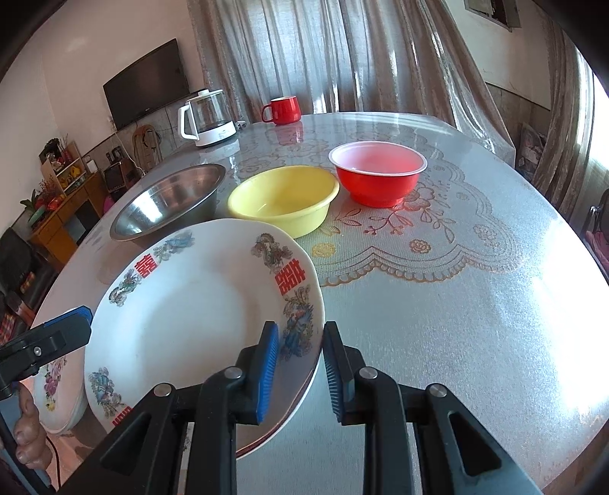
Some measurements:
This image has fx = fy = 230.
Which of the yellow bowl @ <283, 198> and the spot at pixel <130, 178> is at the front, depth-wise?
The yellow bowl @ <283, 198>.
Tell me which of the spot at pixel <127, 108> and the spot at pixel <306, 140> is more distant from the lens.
The spot at pixel <127, 108>.
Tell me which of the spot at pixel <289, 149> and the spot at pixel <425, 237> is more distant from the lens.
The spot at pixel <289, 149>.
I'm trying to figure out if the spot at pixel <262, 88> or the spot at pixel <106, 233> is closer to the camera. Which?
The spot at pixel <106, 233>.
